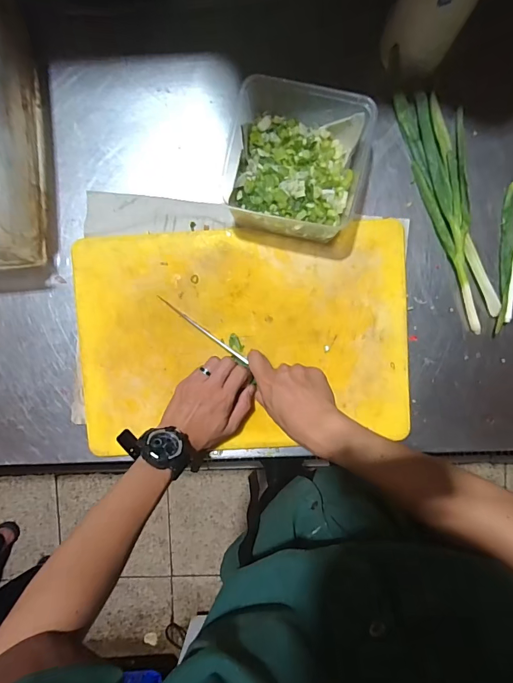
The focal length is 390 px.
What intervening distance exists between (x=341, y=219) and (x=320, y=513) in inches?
14.29

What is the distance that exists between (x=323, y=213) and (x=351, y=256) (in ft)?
0.232

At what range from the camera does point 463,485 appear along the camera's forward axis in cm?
32.6

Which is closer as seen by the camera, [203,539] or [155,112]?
[155,112]

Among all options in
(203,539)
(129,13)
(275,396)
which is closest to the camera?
(275,396)

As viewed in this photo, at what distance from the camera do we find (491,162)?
53.9 centimetres

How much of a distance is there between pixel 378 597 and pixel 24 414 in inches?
20.11

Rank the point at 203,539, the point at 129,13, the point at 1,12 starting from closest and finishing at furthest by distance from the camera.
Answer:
the point at 1,12
the point at 129,13
the point at 203,539

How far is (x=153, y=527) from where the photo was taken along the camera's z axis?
131.0cm

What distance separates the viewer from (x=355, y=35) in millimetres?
671

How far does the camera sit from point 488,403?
533 mm

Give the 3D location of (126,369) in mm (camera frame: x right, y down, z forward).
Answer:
(-179, 42, 540)

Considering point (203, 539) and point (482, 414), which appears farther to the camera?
point (203, 539)

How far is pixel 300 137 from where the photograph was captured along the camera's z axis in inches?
20.97

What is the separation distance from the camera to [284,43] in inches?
27.39

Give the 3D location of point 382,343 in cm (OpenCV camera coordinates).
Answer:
(17.0, 0.6, 52.9)

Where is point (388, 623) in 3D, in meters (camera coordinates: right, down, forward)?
(0.090, 0.192, 0.243)

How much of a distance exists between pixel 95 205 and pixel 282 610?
1.750ft

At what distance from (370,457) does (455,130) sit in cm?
45.0

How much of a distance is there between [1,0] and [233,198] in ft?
1.150

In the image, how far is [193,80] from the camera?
57.5cm

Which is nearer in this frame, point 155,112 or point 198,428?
point 198,428

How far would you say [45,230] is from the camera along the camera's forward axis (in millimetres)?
562
